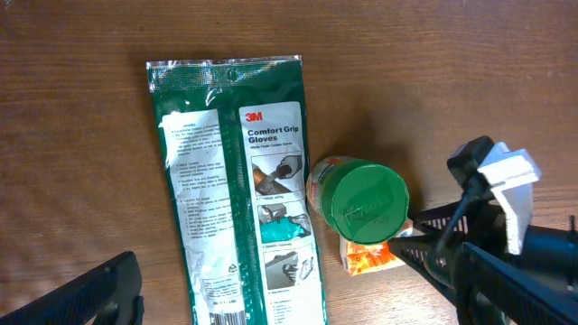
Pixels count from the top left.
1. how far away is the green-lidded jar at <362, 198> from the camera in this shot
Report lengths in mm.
226 millimeters
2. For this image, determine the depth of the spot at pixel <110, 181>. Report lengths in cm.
27.2 centimeters
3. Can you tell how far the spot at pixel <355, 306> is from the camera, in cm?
32.8 centimeters
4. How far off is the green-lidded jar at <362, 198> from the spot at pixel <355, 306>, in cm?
16.9 centimeters
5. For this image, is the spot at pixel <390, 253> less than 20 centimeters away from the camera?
nope
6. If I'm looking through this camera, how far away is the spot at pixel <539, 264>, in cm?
20.3 centimeters
